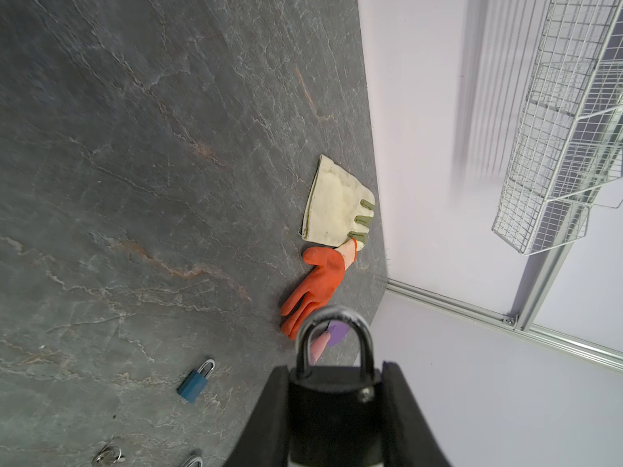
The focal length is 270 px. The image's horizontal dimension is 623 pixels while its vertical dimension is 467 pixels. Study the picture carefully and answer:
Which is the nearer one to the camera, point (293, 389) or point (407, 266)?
point (293, 389)

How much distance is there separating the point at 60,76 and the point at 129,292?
15.1 centimetres

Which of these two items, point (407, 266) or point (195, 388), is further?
point (407, 266)

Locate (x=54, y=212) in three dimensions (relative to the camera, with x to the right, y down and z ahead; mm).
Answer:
(-169, -13, 192)

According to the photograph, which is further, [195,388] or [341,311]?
[195,388]

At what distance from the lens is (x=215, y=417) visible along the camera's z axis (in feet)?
1.16

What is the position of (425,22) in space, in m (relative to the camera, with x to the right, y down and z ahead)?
(0.189, -0.324, 0.427)

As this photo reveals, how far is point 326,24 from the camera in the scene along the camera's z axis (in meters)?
0.38

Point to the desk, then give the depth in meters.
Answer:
(105, 157), 0.207 meters

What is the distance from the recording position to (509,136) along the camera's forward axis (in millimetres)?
475

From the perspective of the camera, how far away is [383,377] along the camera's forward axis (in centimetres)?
8.6

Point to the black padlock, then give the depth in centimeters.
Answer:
(333,413), 8.4 centimeters

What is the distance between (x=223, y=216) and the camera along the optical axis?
30.2 cm

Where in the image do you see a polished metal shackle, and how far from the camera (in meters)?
(331, 314), 0.097 meters

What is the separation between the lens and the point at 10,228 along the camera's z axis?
0.18 metres

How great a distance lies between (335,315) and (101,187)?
0.21 meters

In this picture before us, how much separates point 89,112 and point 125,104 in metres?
0.02

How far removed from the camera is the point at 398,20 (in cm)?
44.4

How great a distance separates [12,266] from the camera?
0.18 m

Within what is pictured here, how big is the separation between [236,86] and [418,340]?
2.614 feet
